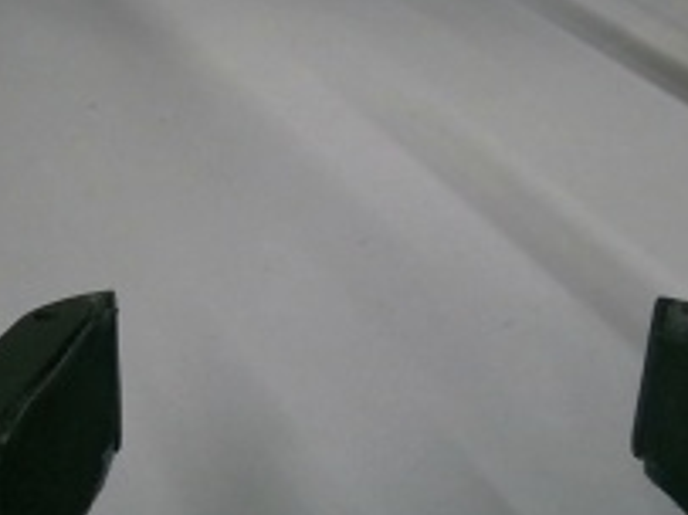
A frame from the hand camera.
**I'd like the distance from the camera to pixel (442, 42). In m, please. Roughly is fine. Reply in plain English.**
The z-distance from the camera to pixel (442, 42) is 0.21 m.

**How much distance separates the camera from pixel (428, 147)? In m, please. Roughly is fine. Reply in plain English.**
The distance between the lens and pixel (428, 147) is 0.19 m.

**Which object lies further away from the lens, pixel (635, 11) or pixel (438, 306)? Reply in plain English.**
In terms of distance to the camera, between pixel (635, 11) and pixel (438, 306) the larger belongs to pixel (635, 11).

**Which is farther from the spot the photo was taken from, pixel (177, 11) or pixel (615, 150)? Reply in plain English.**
Ranking pixel (177, 11) and pixel (615, 150) by depth, the farther comes out as pixel (177, 11).

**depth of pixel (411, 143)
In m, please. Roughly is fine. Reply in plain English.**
The depth of pixel (411, 143) is 0.19 m.

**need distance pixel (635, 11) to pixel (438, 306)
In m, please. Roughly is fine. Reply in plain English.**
From pixel (635, 11) to pixel (438, 306) it is 0.12 m.

